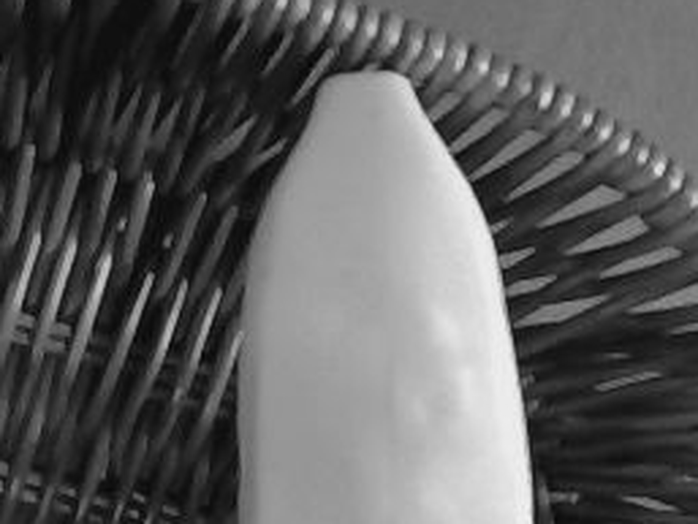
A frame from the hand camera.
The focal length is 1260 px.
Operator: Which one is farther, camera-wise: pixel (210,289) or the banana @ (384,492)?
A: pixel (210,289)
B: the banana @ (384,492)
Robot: A
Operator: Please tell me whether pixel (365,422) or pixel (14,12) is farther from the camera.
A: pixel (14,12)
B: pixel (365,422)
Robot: A
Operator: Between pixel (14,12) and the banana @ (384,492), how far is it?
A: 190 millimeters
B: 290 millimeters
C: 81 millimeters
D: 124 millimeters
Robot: C
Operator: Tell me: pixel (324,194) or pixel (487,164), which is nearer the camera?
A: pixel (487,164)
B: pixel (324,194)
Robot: B
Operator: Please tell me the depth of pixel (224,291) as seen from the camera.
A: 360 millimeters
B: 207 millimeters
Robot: B
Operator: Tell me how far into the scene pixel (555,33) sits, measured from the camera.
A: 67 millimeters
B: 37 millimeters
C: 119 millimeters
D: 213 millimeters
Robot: D
